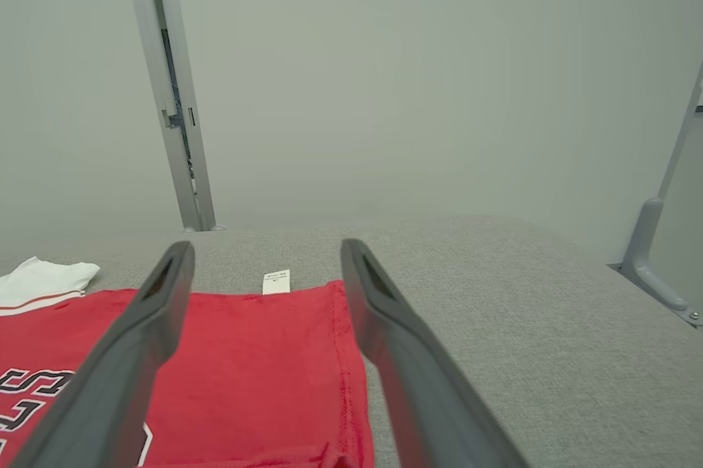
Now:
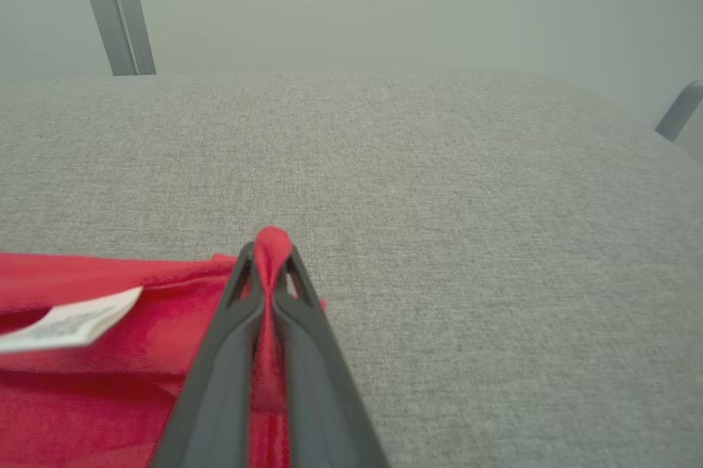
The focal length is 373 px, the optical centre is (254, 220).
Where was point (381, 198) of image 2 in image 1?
hidden
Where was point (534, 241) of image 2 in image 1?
[481, 327]
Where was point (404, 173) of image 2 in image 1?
[403, 292]
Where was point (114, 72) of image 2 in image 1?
[183, 223]
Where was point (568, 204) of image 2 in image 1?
[505, 305]
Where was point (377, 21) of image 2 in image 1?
[380, 179]
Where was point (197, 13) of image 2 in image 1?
[247, 181]
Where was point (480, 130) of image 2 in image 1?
[451, 262]
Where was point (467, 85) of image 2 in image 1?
[443, 230]
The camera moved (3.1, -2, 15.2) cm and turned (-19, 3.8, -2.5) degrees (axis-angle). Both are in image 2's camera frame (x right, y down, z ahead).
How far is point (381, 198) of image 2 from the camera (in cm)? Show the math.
In image 1: hidden, so can't triangulate
Depth by eye ≈ 19.4 cm
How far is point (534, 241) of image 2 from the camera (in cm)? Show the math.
In image 1: (481, 327)
Lens distortion: small
With the camera's turn undone = (481, 327) rotated by (19, -3.8, 2.5) degrees = (438, 207)
Disparity in x = 438 - 534 = -96 px
Pixels from centre = 438 - 254 = 184 px
Depth = (focal length × move right - pixels from centre × move ahead) / disparity = (373 × 3.1 - 184 × 15.2) / (-96) = (1156.3 - 2796.8) / (-96) = -1640.5 / (-96) = 17.1 cm
